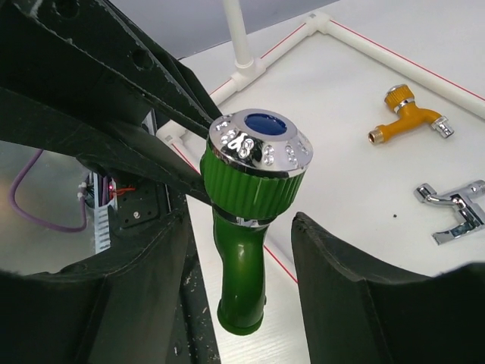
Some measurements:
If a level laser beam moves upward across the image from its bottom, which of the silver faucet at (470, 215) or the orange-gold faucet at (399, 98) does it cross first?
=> the silver faucet
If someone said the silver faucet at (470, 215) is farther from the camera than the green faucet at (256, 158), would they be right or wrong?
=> right
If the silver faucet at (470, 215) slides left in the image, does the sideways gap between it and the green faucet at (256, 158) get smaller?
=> yes
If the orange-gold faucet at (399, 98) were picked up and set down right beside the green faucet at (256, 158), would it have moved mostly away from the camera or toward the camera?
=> toward the camera
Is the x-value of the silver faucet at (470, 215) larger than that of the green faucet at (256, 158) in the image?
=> yes
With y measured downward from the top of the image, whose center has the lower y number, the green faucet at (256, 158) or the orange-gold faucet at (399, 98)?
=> the orange-gold faucet
